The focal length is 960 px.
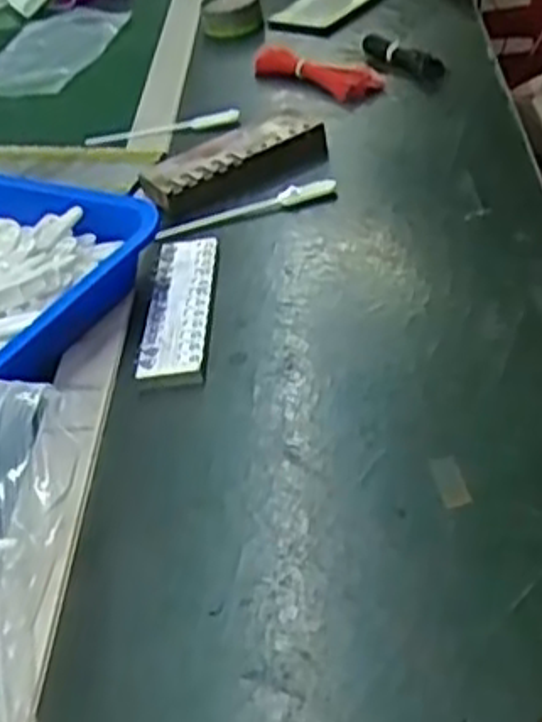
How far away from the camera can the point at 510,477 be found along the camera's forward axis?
1.558 feet

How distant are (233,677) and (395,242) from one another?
33.4 centimetres

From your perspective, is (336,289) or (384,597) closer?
(384,597)

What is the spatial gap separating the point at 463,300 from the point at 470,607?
229mm

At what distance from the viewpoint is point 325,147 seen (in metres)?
0.745

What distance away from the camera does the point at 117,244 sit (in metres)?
0.658

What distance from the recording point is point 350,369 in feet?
1.831

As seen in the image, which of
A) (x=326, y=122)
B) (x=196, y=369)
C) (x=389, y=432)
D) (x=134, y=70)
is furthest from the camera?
(x=134, y=70)

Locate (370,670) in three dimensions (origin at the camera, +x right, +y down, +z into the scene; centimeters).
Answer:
(4.2, 13.2, 39.9)

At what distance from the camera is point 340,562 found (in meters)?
0.450

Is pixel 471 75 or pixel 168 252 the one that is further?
pixel 471 75

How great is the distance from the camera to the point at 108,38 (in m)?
0.990

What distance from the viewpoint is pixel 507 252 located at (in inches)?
24.28

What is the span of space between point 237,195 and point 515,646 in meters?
0.418

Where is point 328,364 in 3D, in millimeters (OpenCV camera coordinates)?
(33, 2, 557)

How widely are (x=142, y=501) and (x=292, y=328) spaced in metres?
0.146

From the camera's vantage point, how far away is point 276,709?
0.397 metres

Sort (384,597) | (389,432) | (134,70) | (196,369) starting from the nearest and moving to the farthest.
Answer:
(384,597) < (389,432) < (196,369) < (134,70)

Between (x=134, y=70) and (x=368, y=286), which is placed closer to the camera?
(x=368, y=286)

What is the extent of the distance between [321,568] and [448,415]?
11.8 cm

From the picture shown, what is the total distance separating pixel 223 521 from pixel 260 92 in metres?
0.472

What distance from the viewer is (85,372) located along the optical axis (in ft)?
1.962

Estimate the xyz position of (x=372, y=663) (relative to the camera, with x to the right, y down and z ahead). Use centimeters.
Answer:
(4.3, 13.0, 40.2)
